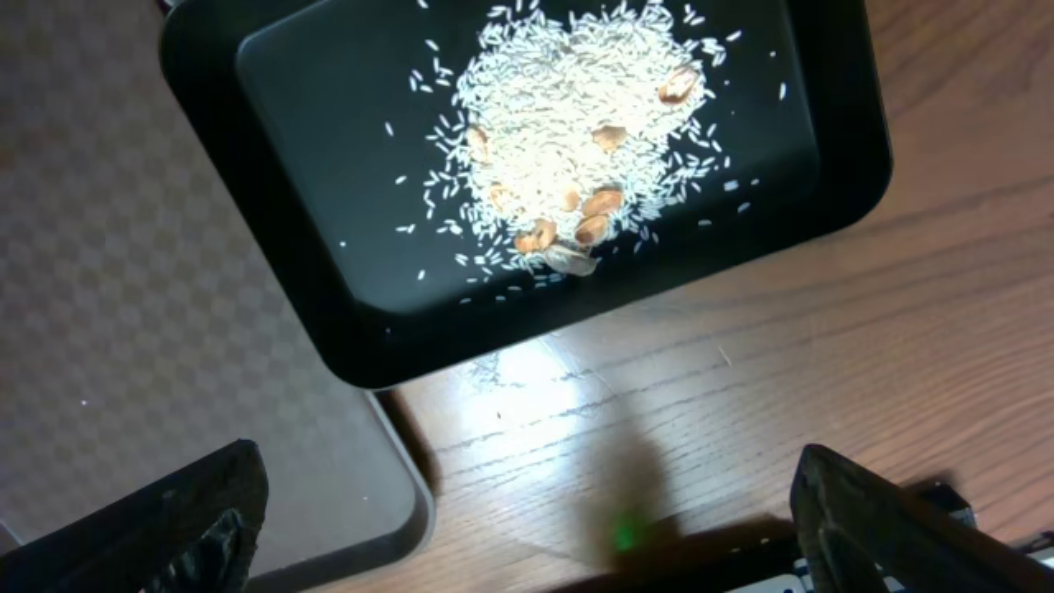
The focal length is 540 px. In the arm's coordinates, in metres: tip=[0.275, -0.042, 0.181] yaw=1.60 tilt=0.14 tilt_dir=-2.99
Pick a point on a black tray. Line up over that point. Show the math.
Black tray: at (287, 68)
Spot straight below the gripper: (530, 255)
Gap right in the picture ~ -0.116 m
Gap up in the picture ~ 0.091 m
Picture right, in the arm's axes = (cos(yaw), sin(yaw)) = (cos(1.60), sin(1.60)) = (-0.029, 1.000)
Picture up, in the arm's axes = (-sin(yaw), cos(yaw)) = (-1.000, -0.029)
Move = gap right * picture right + gap up * picture up = -0.116 * (-0.029, 1.000) + 0.091 * (-1.000, -0.029) = (-0.088, -0.119) m
Target = tip + move = (0.275, -0.042) + (-0.088, -0.119) = (0.187, -0.161) m
Length of the move = sqrt((-0.088)**2 + (-0.119)**2) = 0.148 m
Lined up before moving (within 0.02 m)? 0.148 >= 0.02, so no
